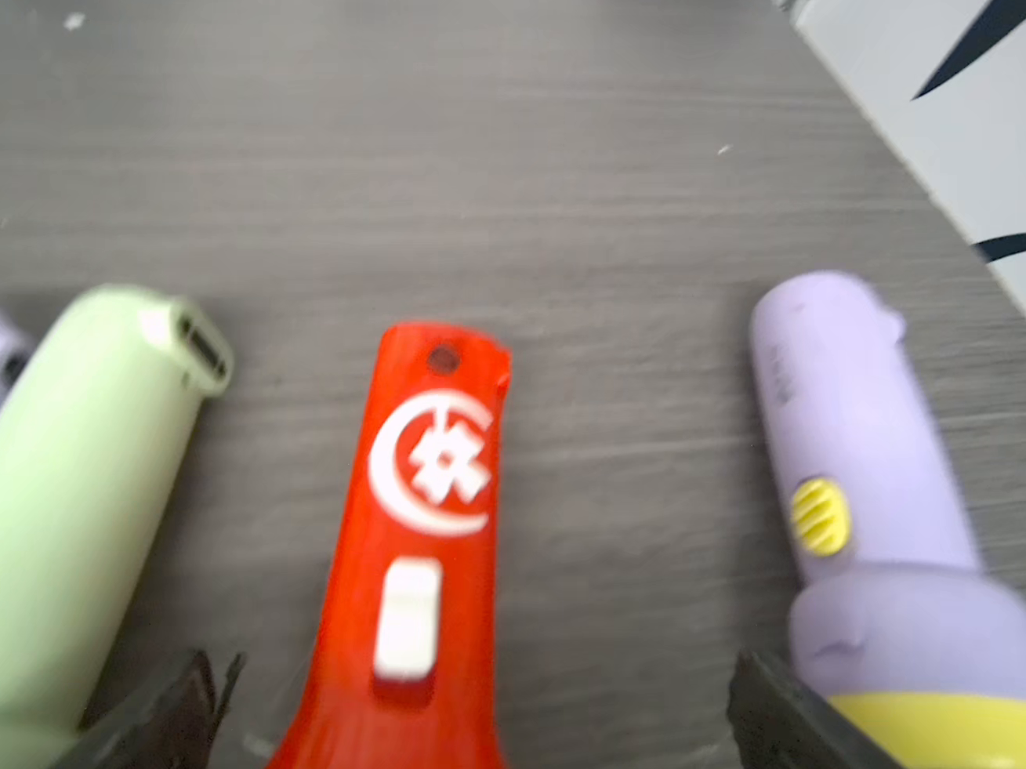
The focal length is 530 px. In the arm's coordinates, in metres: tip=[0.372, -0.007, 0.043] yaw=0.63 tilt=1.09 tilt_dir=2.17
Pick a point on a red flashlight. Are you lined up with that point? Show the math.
Red flashlight: at (385, 766)
Going straight down, the gripper lands at: (488, 673)
Gap right in the image: about -0.016 m
Gap up in the image: about -0.013 m
Image right, in the arm's axes = (cos(yaw), sin(yaw)) = (cos(0.63), sin(0.63)) = (0.808, 0.589)
Image up, in the arm's axes = (-sin(yaw), cos(yaw)) = (-0.589, 0.808)
Move = gap right * image right + gap up * image up = -0.016 * (0.808, 0.589) + (-0.013) * (-0.589, 0.808) = (-0.005, -0.020) m
Target = tip + move = (0.372, -0.007) + (-0.005, -0.020) = (0.367, -0.027) m
Distance to move = sqrt((-0.005)^2 + (-0.020)^2) = 0.021 m
Lined up (within 0.02 m)? 0.021 >= 0.02, so no
